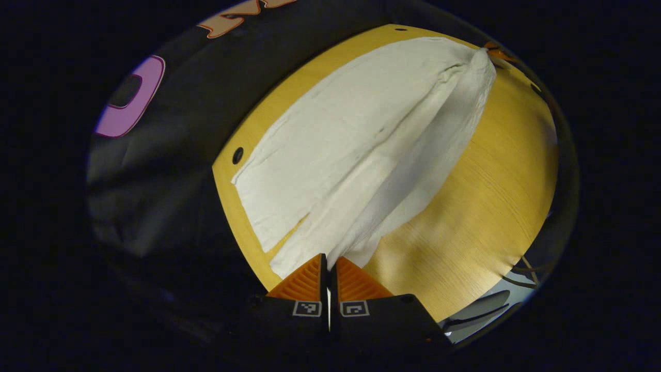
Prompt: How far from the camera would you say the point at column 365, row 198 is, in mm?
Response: 207 mm.

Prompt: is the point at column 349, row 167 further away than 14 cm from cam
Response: Yes.

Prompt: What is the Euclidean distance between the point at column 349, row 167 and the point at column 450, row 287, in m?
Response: 0.237 m.

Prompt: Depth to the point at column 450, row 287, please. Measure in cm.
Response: 13.3 cm.

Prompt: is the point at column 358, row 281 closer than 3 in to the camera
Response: No.

